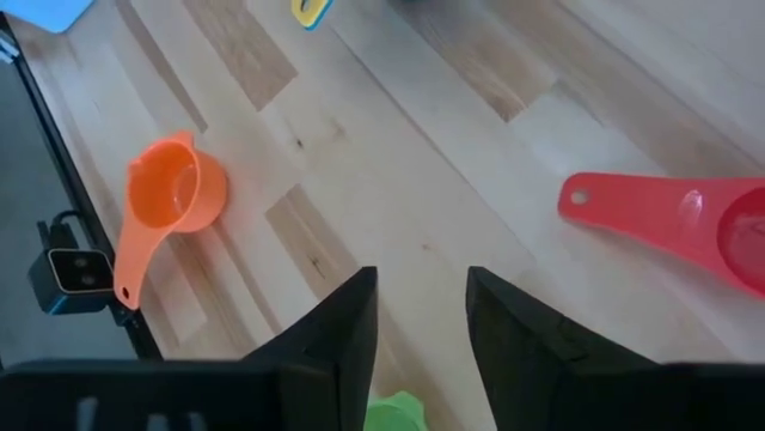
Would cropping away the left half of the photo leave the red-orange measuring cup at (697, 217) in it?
Yes
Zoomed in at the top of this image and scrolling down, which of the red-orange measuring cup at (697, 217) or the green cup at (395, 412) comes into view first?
The red-orange measuring cup
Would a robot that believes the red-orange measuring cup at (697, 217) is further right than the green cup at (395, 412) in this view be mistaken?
No
